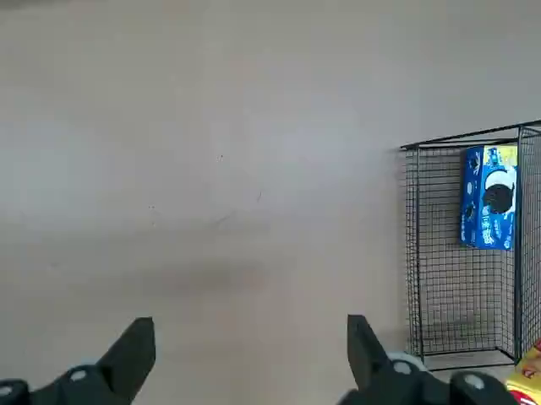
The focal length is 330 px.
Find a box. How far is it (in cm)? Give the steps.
Location: (489, 189)
Opposite edges: (486, 248), (490, 146)
Span in the image = √((490 − 486)² + (248 − 146)²) = 102 px
Physical span ≈ 17.0 cm
Distance = focal length × physical span / span in the image = 330 × 17.0 / 102 = 55.0 cm
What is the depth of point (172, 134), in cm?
58.2
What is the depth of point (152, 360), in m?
0.139
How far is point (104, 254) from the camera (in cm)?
59.6
